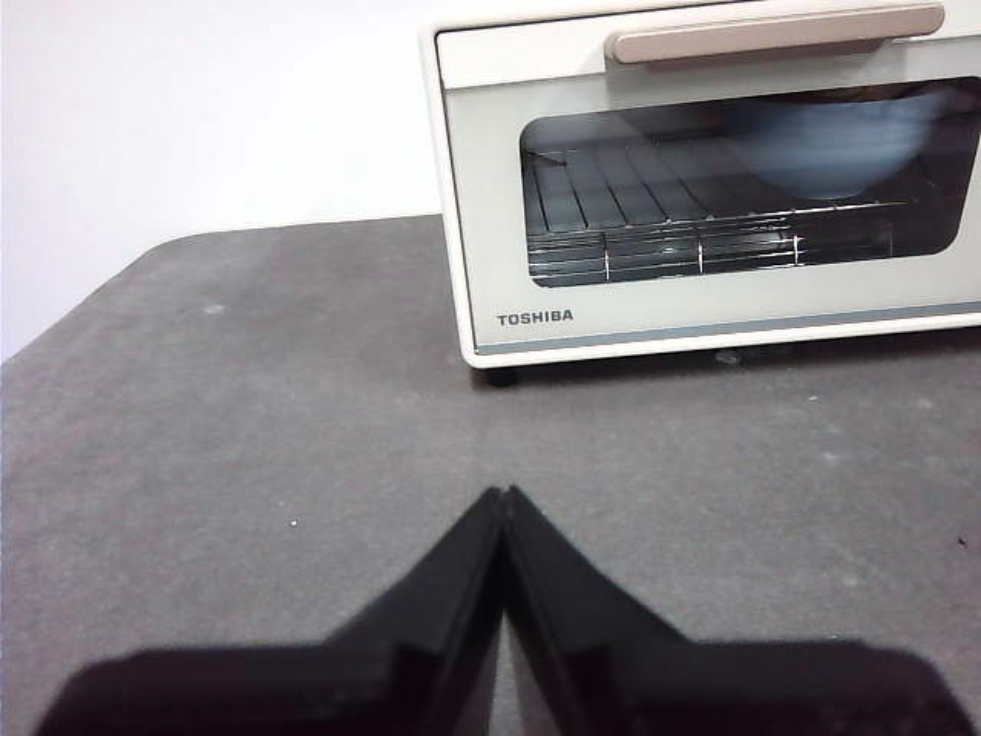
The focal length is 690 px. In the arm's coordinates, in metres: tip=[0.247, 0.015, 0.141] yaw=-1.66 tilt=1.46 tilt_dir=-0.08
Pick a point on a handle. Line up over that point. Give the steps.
Handle: pixel (839, 23)
Where the gripper would land: below the picture
Gap right in the picture ≈ 0.142 m
Gap up in the picture ≈ 0.223 m
Picture right, in the arm's axes = (cos(yaw), sin(yaw)) = (cos(-1.66), sin(-1.66)) = (-0.089, -0.996)
Picture up, in the arm's axes = (-sin(yaw), cos(yaw)) = (0.996, -0.089)
Move = gap right × picture right + gap up × picture up = 0.142 × (-0.089, -0.996) + 0.223 × (0.996, -0.089) = (0.209, -0.161) m
Goal = tip + move = (0.247, 0.015) + (0.209, -0.161) = (0.456, -0.146) m
Length of the move = √(0.209² + (-0.161)²) = 0.264 m
Lined up to begin with (within 0.02 m)? 0.264 ≥ 0.02, so no
